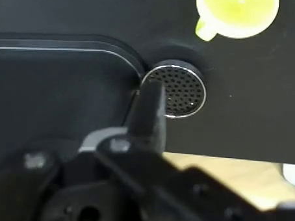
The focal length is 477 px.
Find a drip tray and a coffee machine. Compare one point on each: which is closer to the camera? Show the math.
Drip tray: at (183, 88), depth ≈ 66.3 cm
Coffee machine: at (15, 108), depth ≈ 56.3 cm
Compare the depths: 56.3 < 66.3
Answer: coffee machine
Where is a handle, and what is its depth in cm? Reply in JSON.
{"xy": [205, 31], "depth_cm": 54.4}
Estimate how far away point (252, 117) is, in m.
0.718
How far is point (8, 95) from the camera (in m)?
0.588
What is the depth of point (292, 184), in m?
0.864
